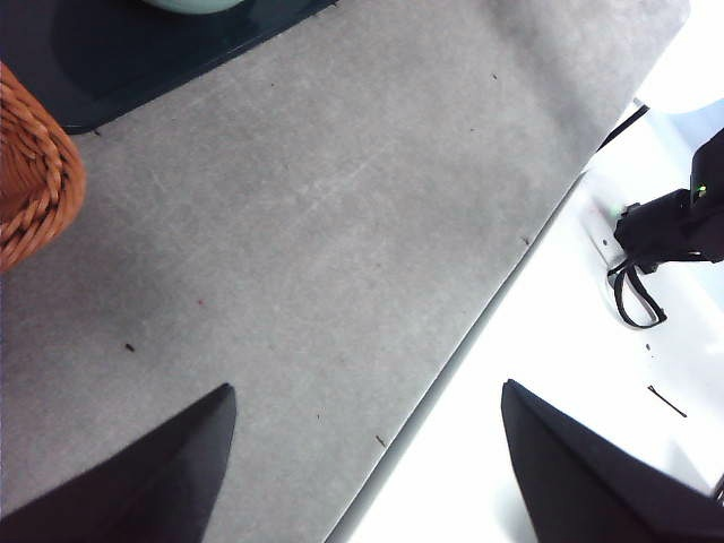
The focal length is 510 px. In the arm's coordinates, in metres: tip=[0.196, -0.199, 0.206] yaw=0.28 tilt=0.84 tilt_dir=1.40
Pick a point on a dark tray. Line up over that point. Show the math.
Dark tray: at (94, 59)
Going straight down, the gripper lands at: (220, 442)
Gap right in the picture ≈ -0.096 m
Gap up in the picture ≈ 0.208 m
Picture right, in the arm's axes = (cos(yaw), sin(yaw)) = (cos(0.28), sin(0.28)) = (0.961, 0.276)
Picture up, in the arm's axes = (-sin(yaw), cos(yaw)) = (-0.276, 0.961)
Move = gap right * picture right + gap up * picture up = -0.096 * (0.961, 0.276) + 0.208 * (-0.276, 0.961) = (-0.150, 0.173) m
New position = tip + move = (0.196, -0.199) + (-0.150, 0.173) = (0.046, -0.026) m
Distance to move = sqrt((-0.150)^2 + 0.173^2) = 0.229 m
Lined up before the move (within 0.02 m)? 0.229 >= 0.02, so no
